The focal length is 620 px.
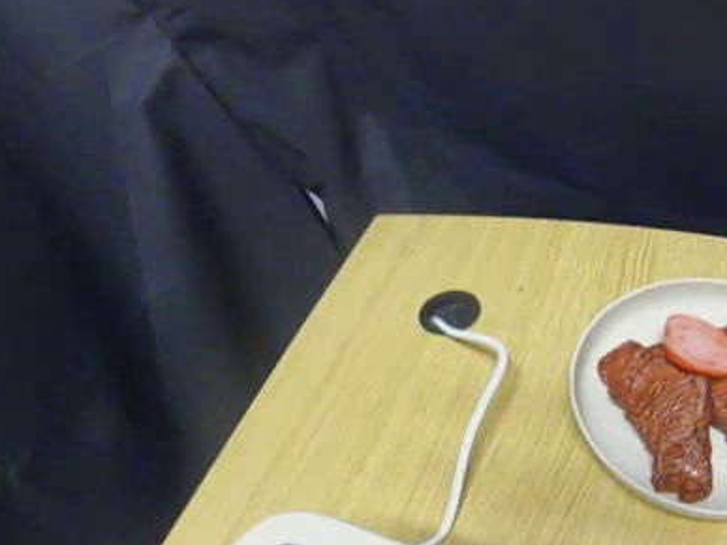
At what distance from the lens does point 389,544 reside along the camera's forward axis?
21.3 cm

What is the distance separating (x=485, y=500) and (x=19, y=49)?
77.8cm

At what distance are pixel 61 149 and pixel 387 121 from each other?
1.406 ft

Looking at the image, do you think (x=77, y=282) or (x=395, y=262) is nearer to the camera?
(x=395, y=262)

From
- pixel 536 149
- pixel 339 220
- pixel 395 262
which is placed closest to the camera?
pixel 395 262

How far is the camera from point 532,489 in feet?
1.230

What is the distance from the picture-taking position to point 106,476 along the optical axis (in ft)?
2.541

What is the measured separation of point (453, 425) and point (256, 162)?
0.582 m

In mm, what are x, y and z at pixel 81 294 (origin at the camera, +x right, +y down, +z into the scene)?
(-369, 16, 764)

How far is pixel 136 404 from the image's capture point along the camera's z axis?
82.5cm

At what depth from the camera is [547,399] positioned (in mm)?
429

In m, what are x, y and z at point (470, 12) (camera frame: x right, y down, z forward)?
(0.117, -0.326, 0.594)

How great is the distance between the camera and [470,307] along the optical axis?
1.761ft

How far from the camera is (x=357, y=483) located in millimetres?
433

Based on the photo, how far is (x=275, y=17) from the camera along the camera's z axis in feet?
2.410

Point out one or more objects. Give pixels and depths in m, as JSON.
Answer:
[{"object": "white plate", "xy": [712, 395], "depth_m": 0.361}]

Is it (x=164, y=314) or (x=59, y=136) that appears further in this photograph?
(x=164, y=314)

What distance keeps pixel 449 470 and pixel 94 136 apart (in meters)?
0.641
